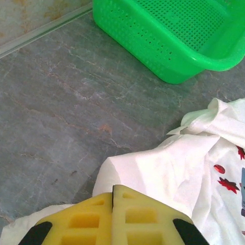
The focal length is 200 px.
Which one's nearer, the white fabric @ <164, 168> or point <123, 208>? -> Point <123, 208>
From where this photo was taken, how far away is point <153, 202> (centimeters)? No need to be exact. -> 8 cm
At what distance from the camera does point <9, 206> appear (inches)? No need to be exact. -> 8 in
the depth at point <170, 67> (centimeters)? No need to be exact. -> 30 cm
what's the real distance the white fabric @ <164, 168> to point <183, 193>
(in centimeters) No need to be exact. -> 4 cm
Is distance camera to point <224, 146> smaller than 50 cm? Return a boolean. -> True
